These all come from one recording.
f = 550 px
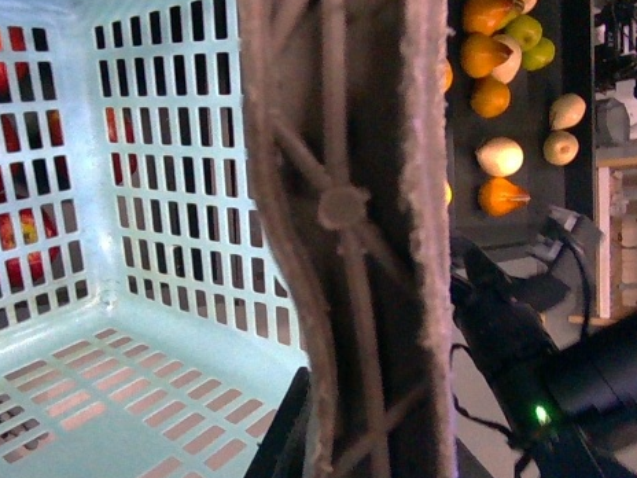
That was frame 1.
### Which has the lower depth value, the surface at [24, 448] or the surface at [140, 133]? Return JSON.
{"answer": "surface at [24, 448]"}

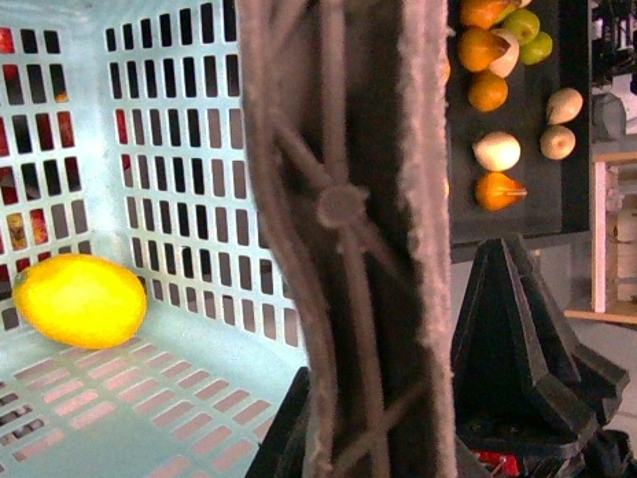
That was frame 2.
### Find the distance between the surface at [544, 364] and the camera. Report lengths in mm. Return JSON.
{"answer_mm": 209}

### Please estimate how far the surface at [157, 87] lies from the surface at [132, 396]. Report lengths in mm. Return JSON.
{"answer_mm": 174}

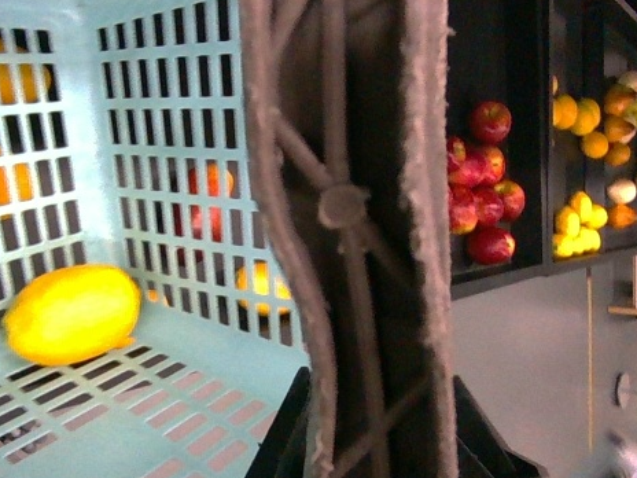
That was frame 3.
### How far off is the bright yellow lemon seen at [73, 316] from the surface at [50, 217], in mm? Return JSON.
{"answer_mm": 65}

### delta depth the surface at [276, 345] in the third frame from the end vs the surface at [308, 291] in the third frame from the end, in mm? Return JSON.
{"answer_mm": 238}

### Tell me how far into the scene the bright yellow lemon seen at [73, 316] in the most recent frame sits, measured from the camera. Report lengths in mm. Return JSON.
{"answer_mm": 302}

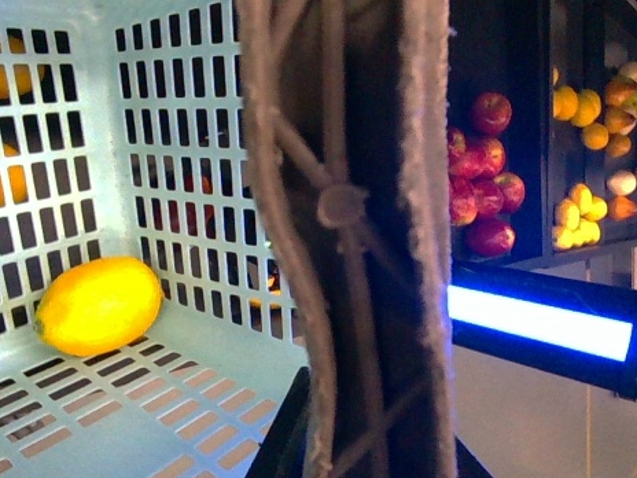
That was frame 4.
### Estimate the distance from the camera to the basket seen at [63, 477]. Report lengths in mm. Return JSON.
{"answer_mm": 238}

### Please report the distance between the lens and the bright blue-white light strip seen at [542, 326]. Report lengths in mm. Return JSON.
{"answer_mm": 293}

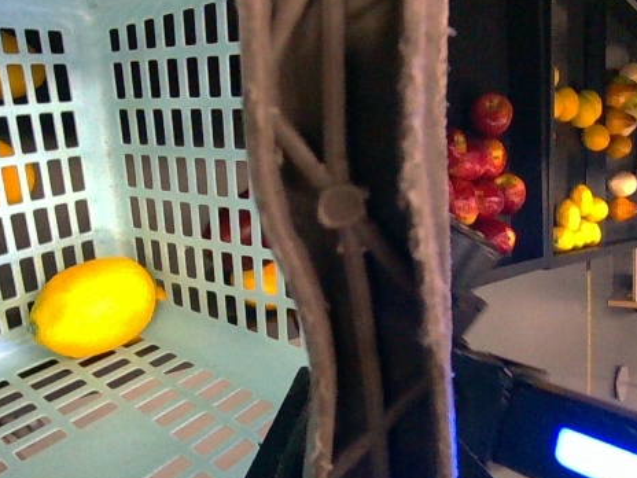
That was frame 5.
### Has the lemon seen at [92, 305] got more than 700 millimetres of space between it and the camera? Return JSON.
{"answer": false}

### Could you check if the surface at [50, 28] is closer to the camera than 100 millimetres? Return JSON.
{"answer": false}

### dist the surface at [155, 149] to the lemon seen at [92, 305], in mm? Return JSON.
{"answer_mm": 100}

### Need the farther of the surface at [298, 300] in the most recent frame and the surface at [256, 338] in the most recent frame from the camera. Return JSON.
{"answer": "surface at [256, 338] in the most recent frame"}

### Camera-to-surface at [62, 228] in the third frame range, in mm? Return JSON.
{"answer_mm": 324}

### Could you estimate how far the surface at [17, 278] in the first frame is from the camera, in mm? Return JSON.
{"answer_mm": 317}

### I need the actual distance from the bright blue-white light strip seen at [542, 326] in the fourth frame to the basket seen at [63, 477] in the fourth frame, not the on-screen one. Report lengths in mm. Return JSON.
{"answer_mm": 249}

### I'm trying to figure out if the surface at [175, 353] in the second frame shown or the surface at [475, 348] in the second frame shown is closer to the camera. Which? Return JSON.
{"answer": "surface at [475, 348] in the second frame shown"}

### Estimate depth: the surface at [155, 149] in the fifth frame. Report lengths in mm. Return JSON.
{"answer_mm": 323}

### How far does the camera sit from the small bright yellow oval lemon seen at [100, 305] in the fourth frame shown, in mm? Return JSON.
{"answer_mm": 319}

